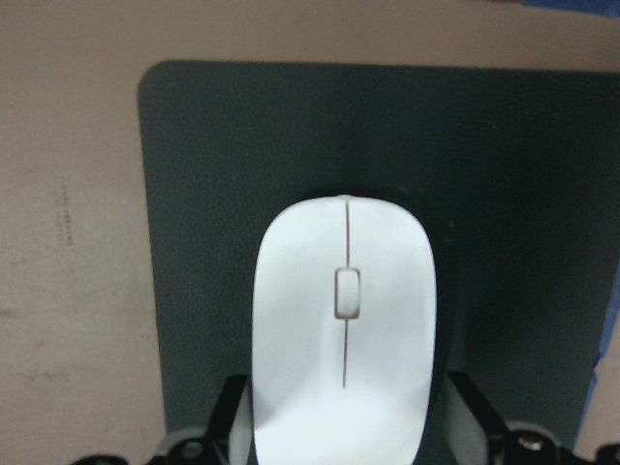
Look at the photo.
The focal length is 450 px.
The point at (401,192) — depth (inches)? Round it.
I'd say 6 in.
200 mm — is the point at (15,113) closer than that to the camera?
yes
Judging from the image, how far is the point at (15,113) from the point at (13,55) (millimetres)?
Around 17 mm, point to point.
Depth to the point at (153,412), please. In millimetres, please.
Close to 172 mm.
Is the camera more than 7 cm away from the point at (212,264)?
yes
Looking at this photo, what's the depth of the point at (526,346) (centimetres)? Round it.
Depth: 17 cm.
